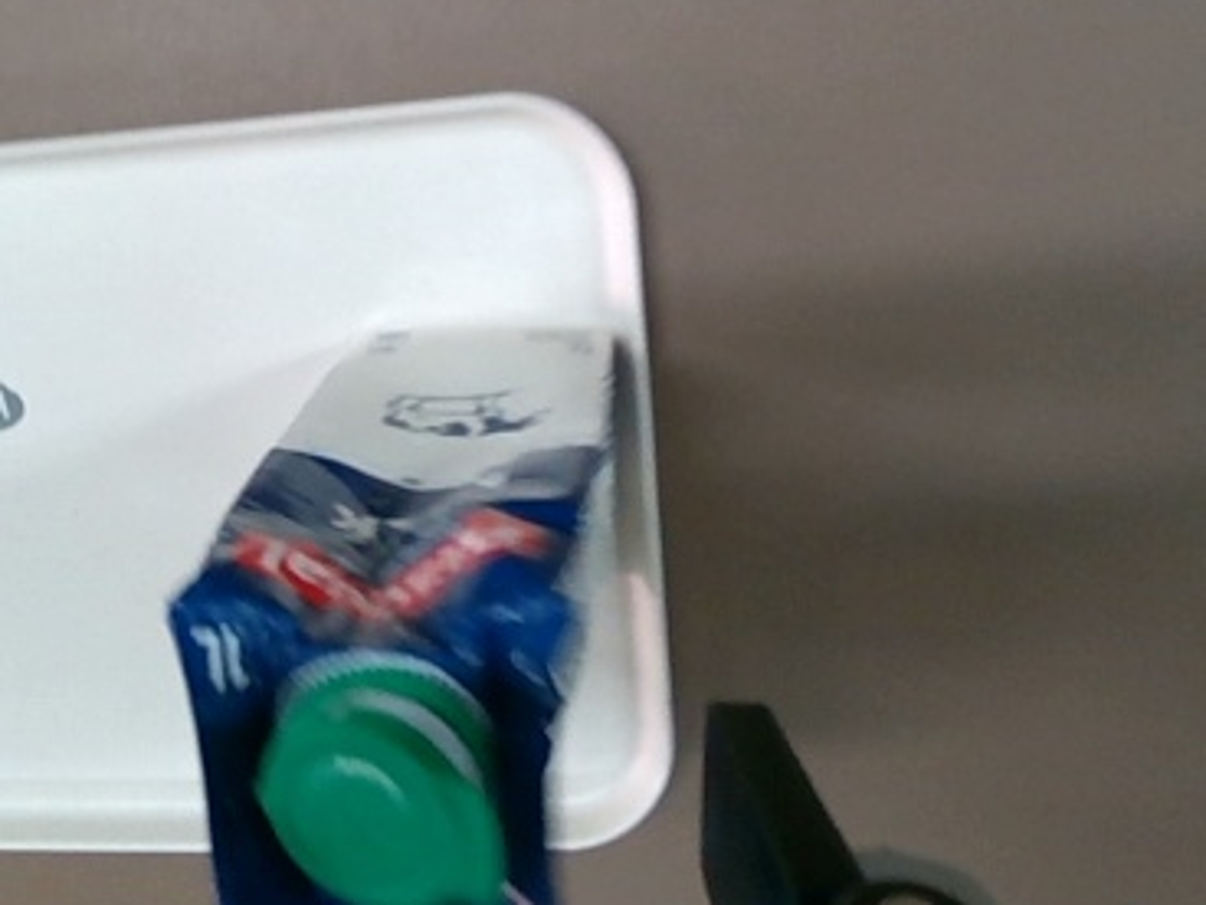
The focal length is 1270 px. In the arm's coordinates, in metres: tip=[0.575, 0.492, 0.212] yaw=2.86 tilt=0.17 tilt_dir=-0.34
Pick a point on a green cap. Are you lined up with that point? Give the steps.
Green cap: at (381, 798)
Spot straight below the gripper: (344, 735)
Offset right in the image ≈ 0.005 m
Offset up in the image ≈ -0.007 m
Image right, in the arm's axes = (cos(yaw), sin(yaw)) = (cos(2.86), sin(2.86)) = (-0.961, 0.278)
Image up, in the arm's axes = (-sin(yaw), cos(yaw)) = (-0.278, -0.961)
Move = offset right × image right + offset up × image up = 0.005 × (-0.961, 0.278) + (-0.007) × (-0.278, -0.961) = (-0.003, 0.008) m
Target = tip + move = (0.575, 0.492) + (-0.003, 0.008) = (0.572, 0.500) m
Distance to move = √((-0.003)² + 0.008²) = 0.009 m
Lined up (within 0.02 m)? 0.009 < 0.02, so yes
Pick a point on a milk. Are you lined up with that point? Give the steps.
Milk: at (414, 582)
Spot straight below the gripper: (344, 735)
Offset right in the image ≈ 0.005 m
Offset up in the image ≈ 0.012 m
Image right, in the arm's axes = (cos(yaw), sin(yaw)) = (cos(2.86), sin(2.86)) = (-0.961, 0.278)
Image up, in the arm's axes = (-sin(yaw), cos(yaw)) = (-0.278, -0.961)
Move = offset right × image right + offset up × image up = 0.005 × (-0.961, 0.278) + 0.012 × (-0.278, -0.961) = (-0.008, -0.010) m
Target = tip + move = (0.575, 0.492) + (-0.008, -0.010) = (0.567, 0.482) m
Distance to move = √((-0.008)² + (-0.010)²) = 0.013 m
Lined up (within 0.02 m)? 0.013 < 0.02, so yes
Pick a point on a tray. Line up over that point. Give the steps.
Tray: at (27, 565)
Spot straight below the gripper: (344, 735)
Offset right in the image ≈ -0.146 m
Offset up in the image ≈ -0.053 m (measured parallel to the ground, though from here the point appears above the landing spot)
Image right, in the arm's axes = (cos(yaw), sin(yaw)) = (cos(2.86), sin(2.86)) = (-0.961, 0.278)
Image up, in the arm's axes = (-sin(yaw), cos(yaw)) = (-0.278, -0.961)
Move = offset right × image right + offset up × image up = -0.146 × (-0.961, 0.278) + (-0.053) × (-0.278, -0.961) = (0.155, 0.010) m
Target = tip + move = (0.575, 0.492) + (0.155, 0.010) = (0.730, 0.502) m
Distance to move = √(0.155² + 0.010²) = 0.155 m
Lined up before the move (within 0.02 m)? 0.155 ≥ 0.02, so no
